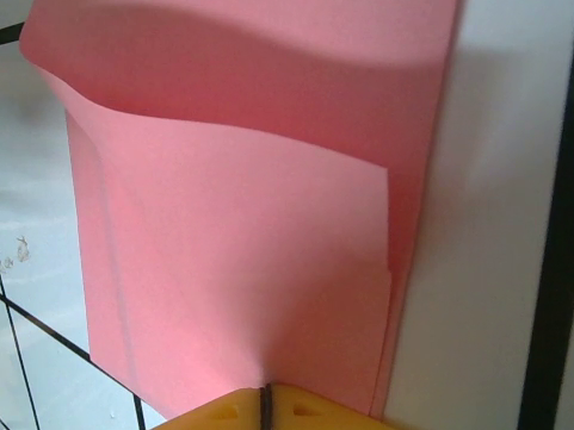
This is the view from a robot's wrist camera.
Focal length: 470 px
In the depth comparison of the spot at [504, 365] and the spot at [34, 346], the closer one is the spot at [504, 365].
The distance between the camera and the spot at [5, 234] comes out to 0.172 meters.
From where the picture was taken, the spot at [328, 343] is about 0.079 meters away.
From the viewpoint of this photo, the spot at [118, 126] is 0.102 meters away.
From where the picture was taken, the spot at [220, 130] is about 0.083 meters away.
